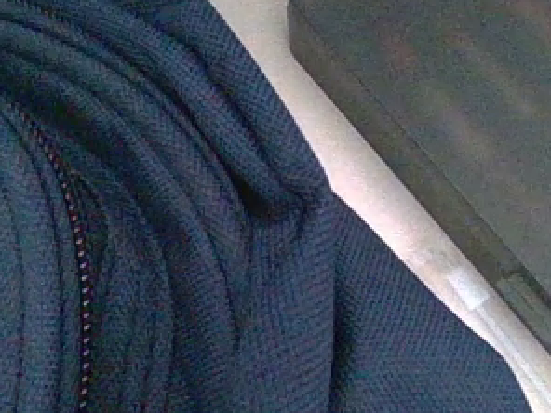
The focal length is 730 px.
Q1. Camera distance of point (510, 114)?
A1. Looks like 179 mm.

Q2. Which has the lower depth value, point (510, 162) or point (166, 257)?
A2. It's point (166, 257).

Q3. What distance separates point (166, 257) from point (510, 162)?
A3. Roughly 87 mm in a straight line.

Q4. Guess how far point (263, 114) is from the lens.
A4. Approximately 134 mm.

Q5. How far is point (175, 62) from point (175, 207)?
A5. Around 29 mm.

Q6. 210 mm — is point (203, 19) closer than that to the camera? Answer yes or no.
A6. Yes

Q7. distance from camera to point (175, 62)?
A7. The camera is 141 mm from point (175, 62).

